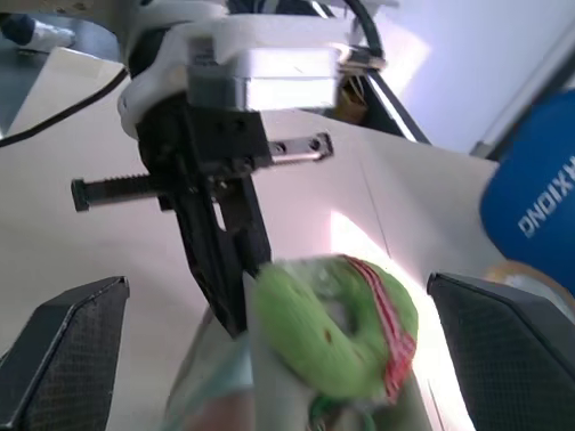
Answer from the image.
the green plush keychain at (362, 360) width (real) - 4.0 centimetres
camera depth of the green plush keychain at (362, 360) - 10.8 centimetres
